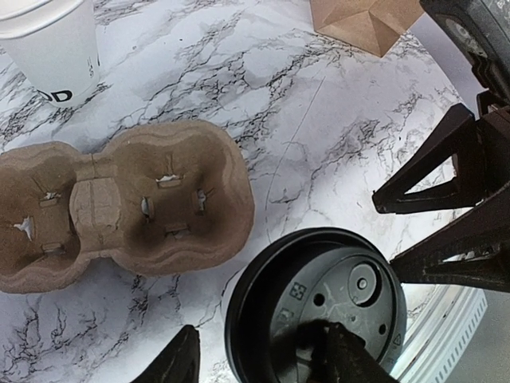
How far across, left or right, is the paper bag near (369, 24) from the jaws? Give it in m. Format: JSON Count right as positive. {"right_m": 0.155}
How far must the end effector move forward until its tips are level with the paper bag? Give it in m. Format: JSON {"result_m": 0.323}
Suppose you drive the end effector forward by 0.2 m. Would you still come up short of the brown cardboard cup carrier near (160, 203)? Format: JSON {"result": false}
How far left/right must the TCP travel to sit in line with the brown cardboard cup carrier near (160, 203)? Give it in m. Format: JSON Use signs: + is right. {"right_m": -0.081}
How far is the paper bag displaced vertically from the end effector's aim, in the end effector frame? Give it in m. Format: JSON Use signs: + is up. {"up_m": 0.182}
